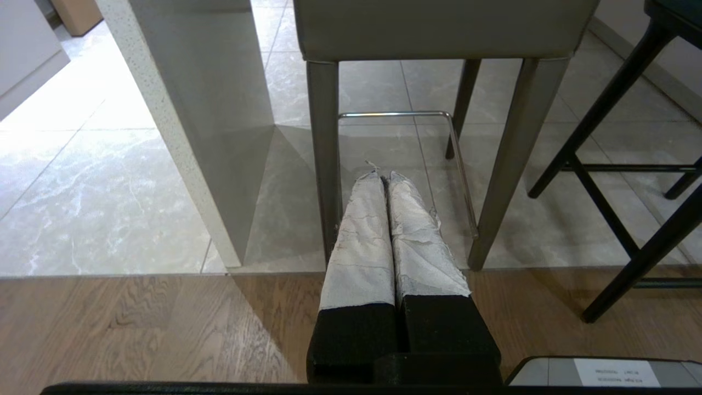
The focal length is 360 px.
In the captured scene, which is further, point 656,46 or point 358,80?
point 358,80

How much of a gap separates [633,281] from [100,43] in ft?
7.597

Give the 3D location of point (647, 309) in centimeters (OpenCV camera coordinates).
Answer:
(67.2, 24.1, 79.4)

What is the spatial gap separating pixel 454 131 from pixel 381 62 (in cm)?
72.2

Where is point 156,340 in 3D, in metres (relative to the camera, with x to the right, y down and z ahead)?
(-0.414, 0.296, 0.759)

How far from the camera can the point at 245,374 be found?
0.712 m

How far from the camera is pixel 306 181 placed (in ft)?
3.564

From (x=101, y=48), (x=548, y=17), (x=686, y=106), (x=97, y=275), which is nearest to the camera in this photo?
(x=548, y=17)

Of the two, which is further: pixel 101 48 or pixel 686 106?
pixel 101 48

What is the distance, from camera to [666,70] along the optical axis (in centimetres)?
134.8

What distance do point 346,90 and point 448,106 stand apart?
40.8 cm

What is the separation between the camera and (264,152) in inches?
44.45

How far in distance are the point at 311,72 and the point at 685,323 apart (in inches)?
37.26

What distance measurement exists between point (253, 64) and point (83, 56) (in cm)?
125.1

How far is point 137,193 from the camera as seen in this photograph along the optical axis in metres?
1.047

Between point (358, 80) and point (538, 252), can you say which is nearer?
point (538, 252)

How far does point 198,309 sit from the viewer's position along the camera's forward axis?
805mm

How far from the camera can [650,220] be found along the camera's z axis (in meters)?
0.966

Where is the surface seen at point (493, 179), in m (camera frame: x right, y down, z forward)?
(0.274, -0.043, 0.677)

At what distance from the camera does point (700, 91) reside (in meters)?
1.214

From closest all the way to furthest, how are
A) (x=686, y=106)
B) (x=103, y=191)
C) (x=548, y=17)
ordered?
1. (x=548, y=17)
2. (x=103, y=191)
3. (x=686, y=106)

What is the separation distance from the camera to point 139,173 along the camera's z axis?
110.8 centimetres

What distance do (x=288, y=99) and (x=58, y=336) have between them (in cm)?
101.7
